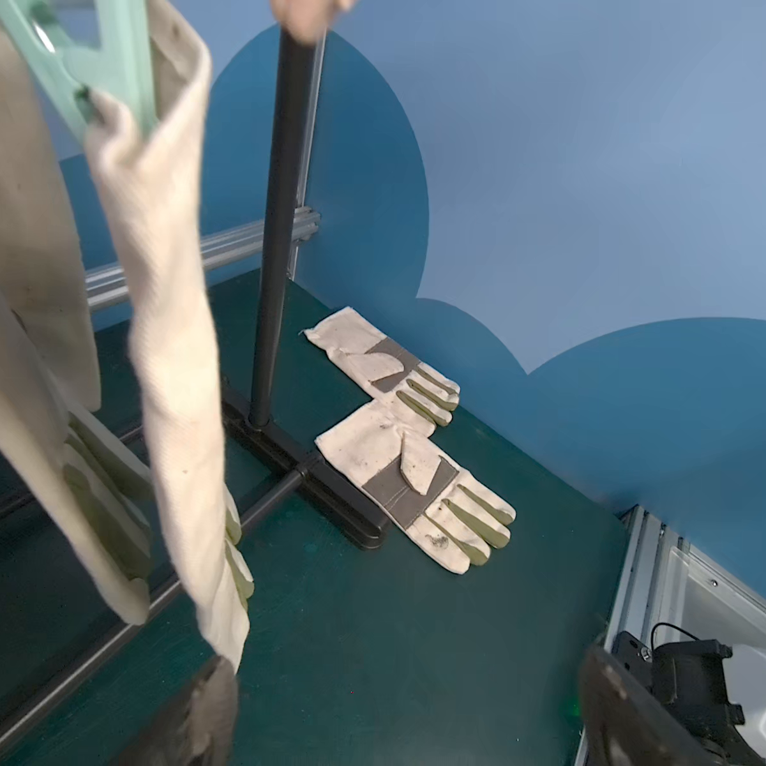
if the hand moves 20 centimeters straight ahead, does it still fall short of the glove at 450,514 Yes.
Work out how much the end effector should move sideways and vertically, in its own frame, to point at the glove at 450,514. 55 millimeters to the right, then 255 millimeters down.
